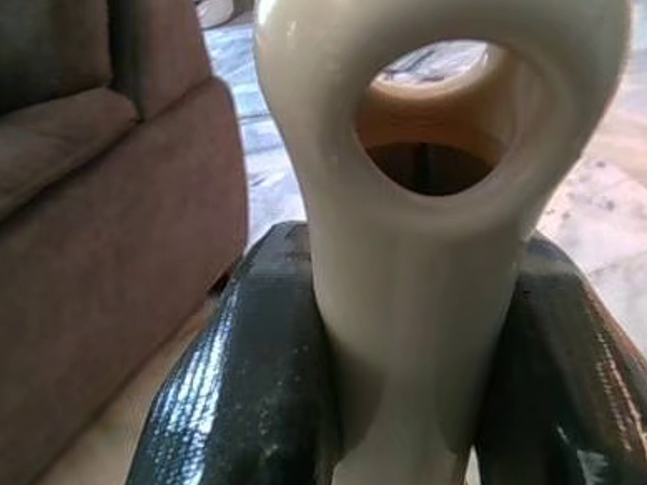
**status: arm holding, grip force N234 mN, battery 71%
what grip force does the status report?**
N234 mN

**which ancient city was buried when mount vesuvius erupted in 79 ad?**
pompeii was buried by the eruption, along with nearby herculaneum.

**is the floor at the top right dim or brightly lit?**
brightly lit

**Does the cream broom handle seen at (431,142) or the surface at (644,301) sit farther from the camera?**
surface at (644,301)

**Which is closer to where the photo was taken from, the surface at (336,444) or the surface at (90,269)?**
surface at (336,444)

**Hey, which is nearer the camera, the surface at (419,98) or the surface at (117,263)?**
surface at (419,98)

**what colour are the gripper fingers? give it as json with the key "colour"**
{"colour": "black"}

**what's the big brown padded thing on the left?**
a sofa or armchair

